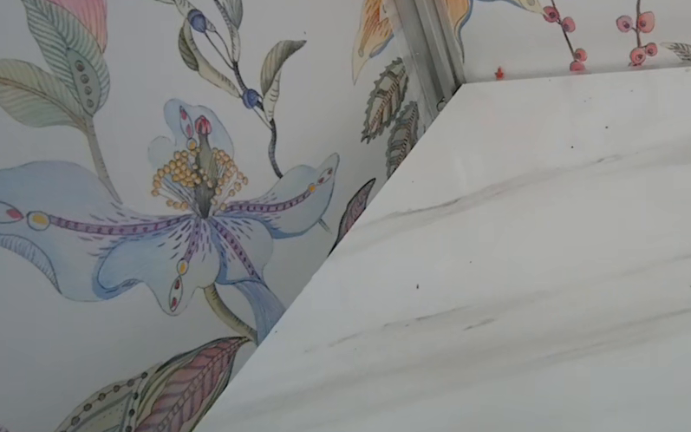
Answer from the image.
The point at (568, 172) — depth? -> 35.1 centimeters
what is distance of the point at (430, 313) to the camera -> 30.9 centimeters
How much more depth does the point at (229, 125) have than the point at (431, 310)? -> 9.6 centimeters
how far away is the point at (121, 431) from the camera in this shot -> 36.6 centimeters
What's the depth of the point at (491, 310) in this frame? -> 29.1 centimeters
